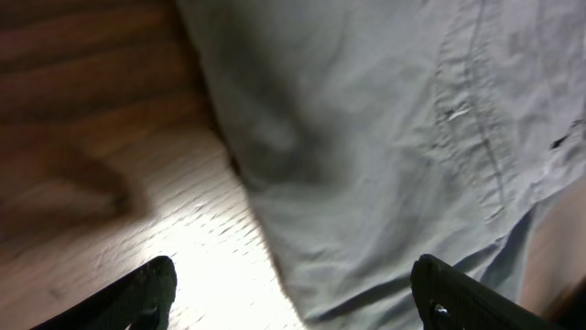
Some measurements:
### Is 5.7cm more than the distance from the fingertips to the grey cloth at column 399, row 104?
nope

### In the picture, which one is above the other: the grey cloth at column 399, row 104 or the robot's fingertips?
the grey cloth at column 399, row 104

